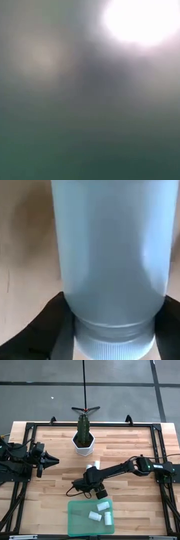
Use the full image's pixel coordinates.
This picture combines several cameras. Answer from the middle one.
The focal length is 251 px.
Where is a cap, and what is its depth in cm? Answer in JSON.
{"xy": [114, 351], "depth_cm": 8.6}
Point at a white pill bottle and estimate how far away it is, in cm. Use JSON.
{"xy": [112, 244], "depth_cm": 7.1}
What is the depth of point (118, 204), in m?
0.066
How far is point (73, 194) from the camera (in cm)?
6.8
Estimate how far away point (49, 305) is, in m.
0.090
